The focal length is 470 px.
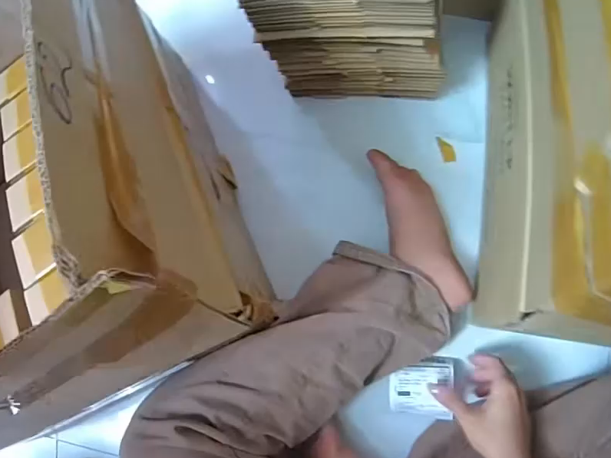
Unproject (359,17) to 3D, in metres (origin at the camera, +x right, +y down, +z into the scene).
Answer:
(0.058, -0.236, 0.480)

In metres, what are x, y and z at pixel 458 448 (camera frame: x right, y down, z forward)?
(0.186, 0.252, 0.495)

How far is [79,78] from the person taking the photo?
0.973 feet

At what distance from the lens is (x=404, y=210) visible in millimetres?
549

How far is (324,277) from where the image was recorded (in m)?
0.551

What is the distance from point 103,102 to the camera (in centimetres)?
31.7

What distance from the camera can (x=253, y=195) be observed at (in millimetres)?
638

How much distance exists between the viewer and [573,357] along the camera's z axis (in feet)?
1.749

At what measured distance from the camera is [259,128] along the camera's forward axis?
0.675m

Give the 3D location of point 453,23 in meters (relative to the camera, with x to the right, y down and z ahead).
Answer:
(0.228, -0.340, 0.679)

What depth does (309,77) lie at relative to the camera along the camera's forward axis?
61.7cm

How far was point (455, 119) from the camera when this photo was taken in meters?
0.636
